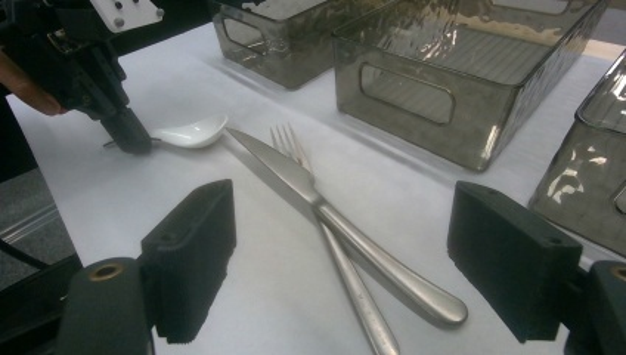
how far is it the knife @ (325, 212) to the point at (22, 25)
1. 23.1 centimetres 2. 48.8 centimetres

1. 23.1 centimetres

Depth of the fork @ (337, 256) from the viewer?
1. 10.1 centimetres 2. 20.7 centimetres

2. 20.7 centimetres

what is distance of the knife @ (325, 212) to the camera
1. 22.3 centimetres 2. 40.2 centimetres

1. 22.3 centimetres

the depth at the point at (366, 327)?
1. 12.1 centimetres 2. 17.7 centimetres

2. 17.7 centimetres

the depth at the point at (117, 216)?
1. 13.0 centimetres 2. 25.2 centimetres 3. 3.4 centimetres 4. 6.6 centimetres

2. 25.2 centimetres

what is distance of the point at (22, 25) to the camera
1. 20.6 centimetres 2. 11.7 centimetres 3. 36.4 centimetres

1. 20.6 centimetres

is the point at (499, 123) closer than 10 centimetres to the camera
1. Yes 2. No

2. No

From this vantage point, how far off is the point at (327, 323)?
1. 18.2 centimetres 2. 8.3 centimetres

1. 18.2 centimetres

